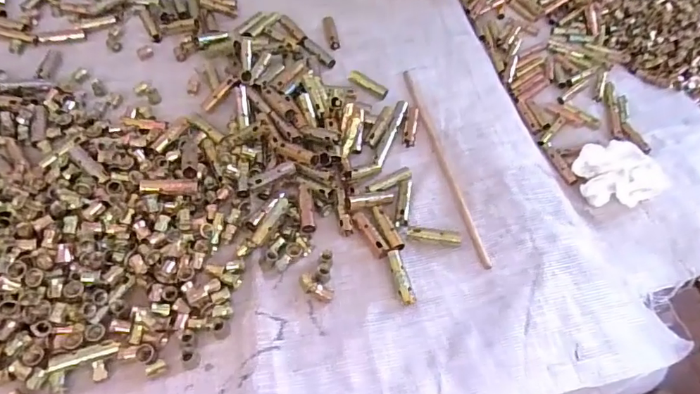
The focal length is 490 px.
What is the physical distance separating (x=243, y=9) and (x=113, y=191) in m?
0.27

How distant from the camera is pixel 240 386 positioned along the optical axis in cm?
30.6

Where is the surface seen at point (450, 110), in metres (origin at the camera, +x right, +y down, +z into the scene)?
(0.095, -0.082, 0.459)

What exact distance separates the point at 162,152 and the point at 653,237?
16.14 inches

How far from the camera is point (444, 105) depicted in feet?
1.52

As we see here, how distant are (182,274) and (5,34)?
0.34 meters

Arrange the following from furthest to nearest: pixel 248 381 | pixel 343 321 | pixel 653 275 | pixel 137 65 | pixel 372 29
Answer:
pixel 372 29, pixel 137 65, pixel 653 275, pixel 343 321, pixel 248 381

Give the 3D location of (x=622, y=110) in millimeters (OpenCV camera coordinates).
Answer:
(265, -84, 471)

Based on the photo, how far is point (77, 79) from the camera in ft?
1.48

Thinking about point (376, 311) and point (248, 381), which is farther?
point (376, 311)

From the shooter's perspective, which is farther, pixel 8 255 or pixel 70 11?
pixel 70 11

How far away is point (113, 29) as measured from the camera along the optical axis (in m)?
0.49

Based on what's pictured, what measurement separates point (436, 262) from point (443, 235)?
0.02 metres

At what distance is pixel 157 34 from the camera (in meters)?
0.50

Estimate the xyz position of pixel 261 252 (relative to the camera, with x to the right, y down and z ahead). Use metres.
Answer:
(-0.066, 0.042, 0.362)

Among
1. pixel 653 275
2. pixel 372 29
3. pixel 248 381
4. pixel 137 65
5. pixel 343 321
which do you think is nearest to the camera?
pixel 248 381

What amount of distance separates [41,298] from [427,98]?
353 mm

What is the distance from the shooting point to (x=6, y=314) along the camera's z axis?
31.1cm

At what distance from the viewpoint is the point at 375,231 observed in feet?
1.22

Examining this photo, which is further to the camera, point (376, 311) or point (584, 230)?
point (584, 230)

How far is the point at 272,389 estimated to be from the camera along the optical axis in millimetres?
306

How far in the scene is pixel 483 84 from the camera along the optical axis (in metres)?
0.49

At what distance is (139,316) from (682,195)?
17.13 inches
